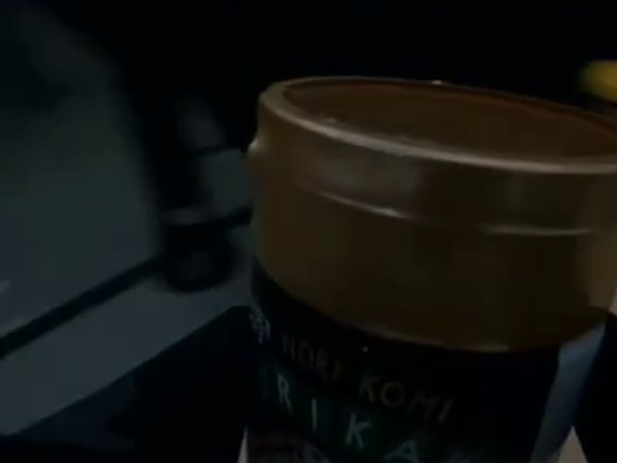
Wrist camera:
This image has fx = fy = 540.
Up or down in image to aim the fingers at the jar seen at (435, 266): up
